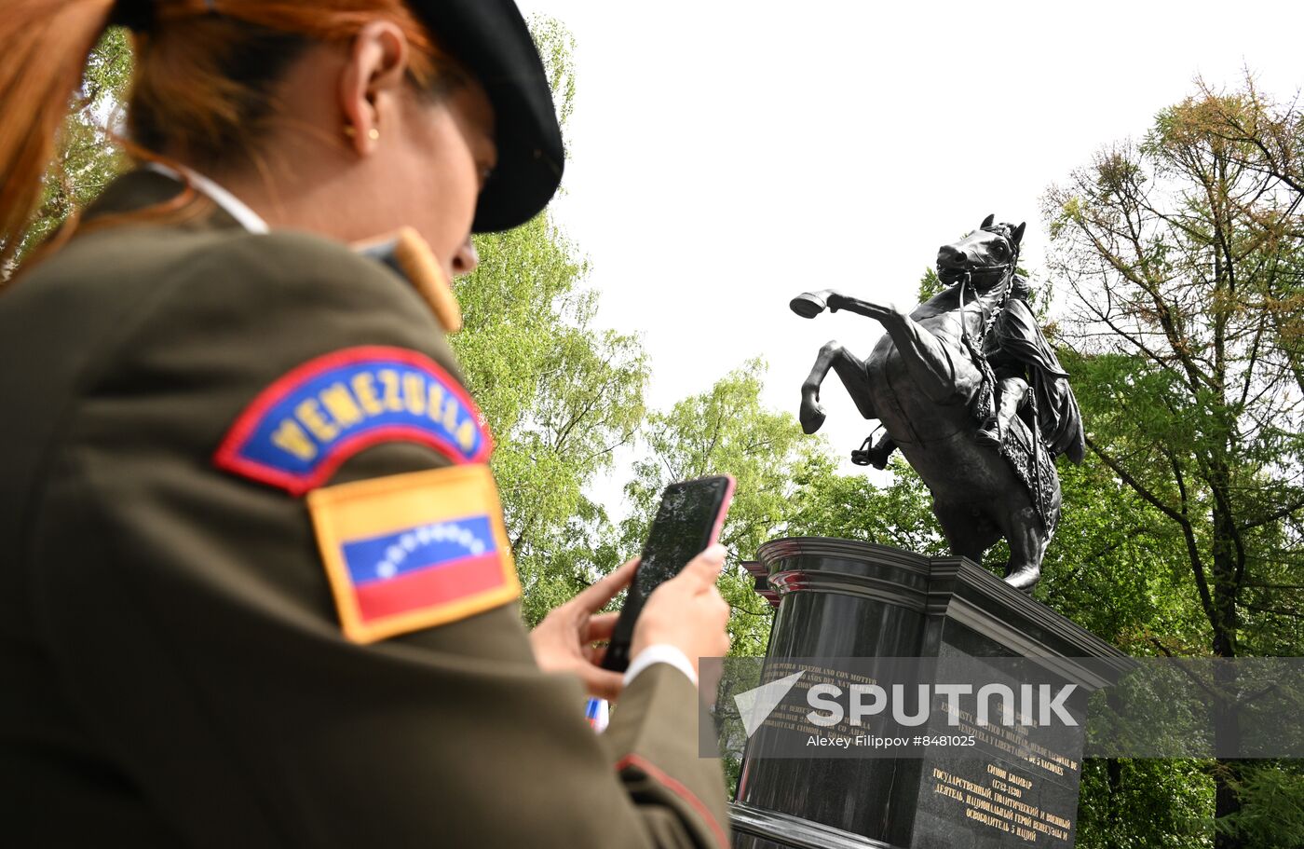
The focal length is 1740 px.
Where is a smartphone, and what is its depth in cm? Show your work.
Position in the image: (671, 551)
Endpoints: (603, 665), (720, 475)
Apparent size = √((720 - 603)² + (665 - 475)²) = 223 px
True size ≈ 15.0 cm
Distance from the camera = focal length × true size / apparent size = 1740 × 15.0 / 223 = 117.0 cm
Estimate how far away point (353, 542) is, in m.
1.032
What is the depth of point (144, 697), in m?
1.024
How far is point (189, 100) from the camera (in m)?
1.097
